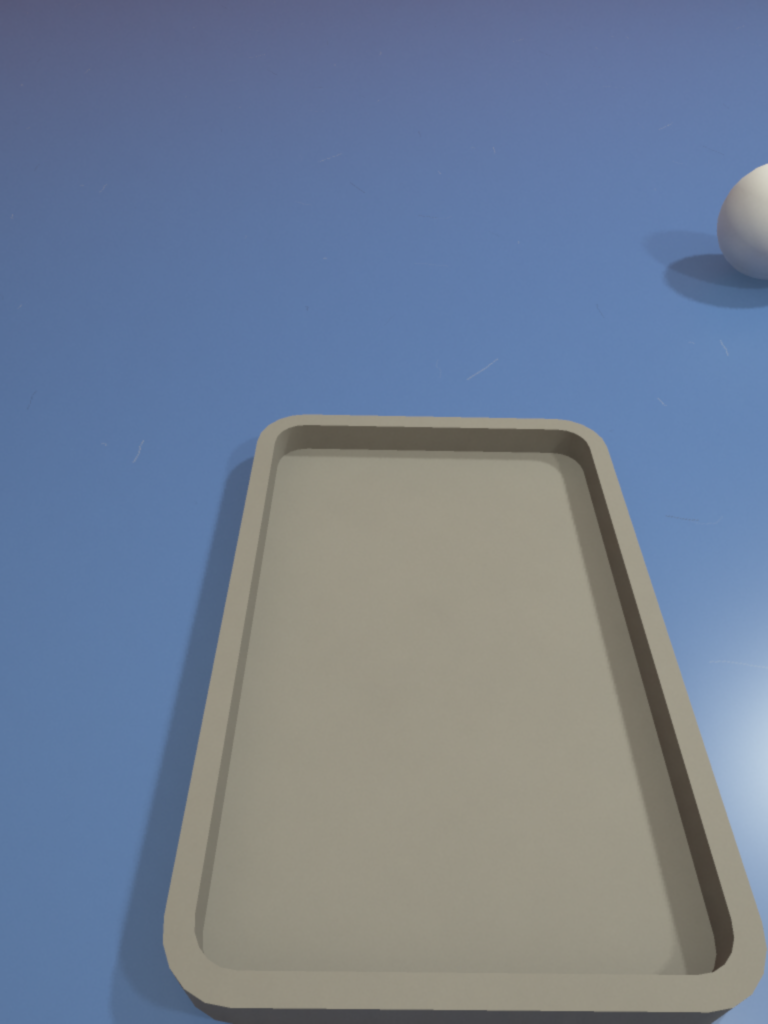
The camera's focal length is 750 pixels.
Q1. how far away is the tray at 451,749 from the camera in this shot
A1. 19.8 centimetres.

Q2. depth from camera for pixel 519,368
A2. I'd estimate 33.1 centimetres.

Q3. Camera-to-pixel 542,667 range?
A3. 21.6 centimetres from the camera.

Q4. What is the distance between the camera and pixel 207,777?
A4. Somewhere near 17.9 centimetres.

